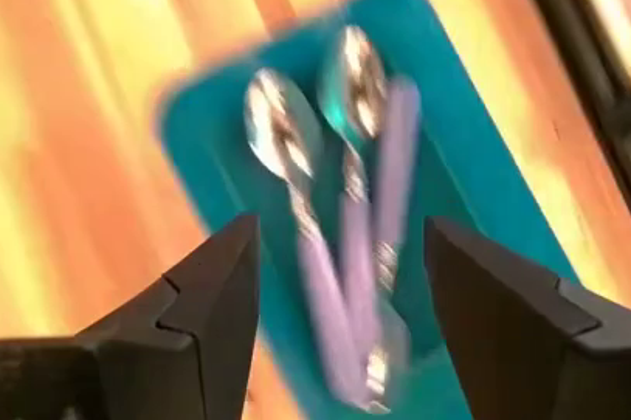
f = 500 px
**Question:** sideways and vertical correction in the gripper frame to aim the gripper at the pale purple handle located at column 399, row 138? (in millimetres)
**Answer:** Right 39 millimetres, down 35 millimetres.

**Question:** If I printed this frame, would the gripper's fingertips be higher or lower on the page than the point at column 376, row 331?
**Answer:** Higher.

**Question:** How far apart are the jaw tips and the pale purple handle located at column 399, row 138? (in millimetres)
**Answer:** 168 millimetres.

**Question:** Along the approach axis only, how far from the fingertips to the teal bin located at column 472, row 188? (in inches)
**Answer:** 6.1 inches.

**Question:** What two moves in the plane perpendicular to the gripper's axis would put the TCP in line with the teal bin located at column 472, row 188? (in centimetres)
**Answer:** Right 8.0 centimetres, down 6.3 centimetres.

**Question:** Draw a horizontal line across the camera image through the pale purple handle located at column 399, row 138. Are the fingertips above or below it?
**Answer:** Below.

